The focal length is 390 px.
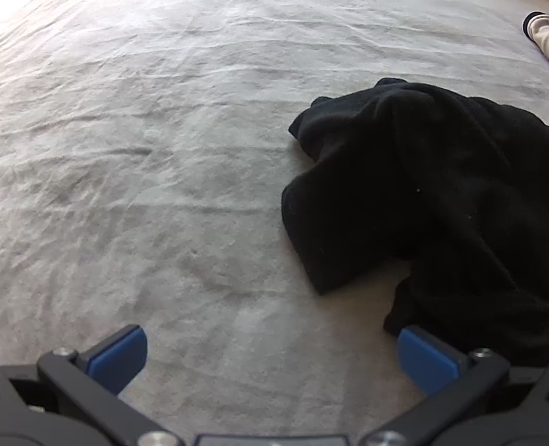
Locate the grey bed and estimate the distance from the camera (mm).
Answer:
(119, 129), 317 mm

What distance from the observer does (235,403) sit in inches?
6.83

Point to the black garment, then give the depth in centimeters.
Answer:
(433,192), 17.4 centimeters

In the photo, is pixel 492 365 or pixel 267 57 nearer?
pixel 492 365

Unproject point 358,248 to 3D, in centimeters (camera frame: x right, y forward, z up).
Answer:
(4.6, 21.0, -1.4)

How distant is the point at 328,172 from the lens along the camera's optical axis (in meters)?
0.213

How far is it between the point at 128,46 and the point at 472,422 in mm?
504

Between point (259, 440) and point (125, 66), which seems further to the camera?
point (125, 66)

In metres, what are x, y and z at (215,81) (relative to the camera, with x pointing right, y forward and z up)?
(-0.056, 0.353, 0.135)

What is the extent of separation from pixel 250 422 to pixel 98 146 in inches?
9.96

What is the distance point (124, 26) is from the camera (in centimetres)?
48.3

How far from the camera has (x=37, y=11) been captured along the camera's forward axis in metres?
0.646

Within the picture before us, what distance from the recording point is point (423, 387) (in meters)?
0.116

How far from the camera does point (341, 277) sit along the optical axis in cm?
21.1

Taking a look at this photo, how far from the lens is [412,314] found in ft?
0.595

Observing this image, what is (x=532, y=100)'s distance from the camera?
32.4cm

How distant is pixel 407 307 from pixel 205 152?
0.184 metres

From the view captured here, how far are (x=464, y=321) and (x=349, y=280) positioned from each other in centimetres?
7.1

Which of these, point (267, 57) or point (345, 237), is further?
point (267, 57)
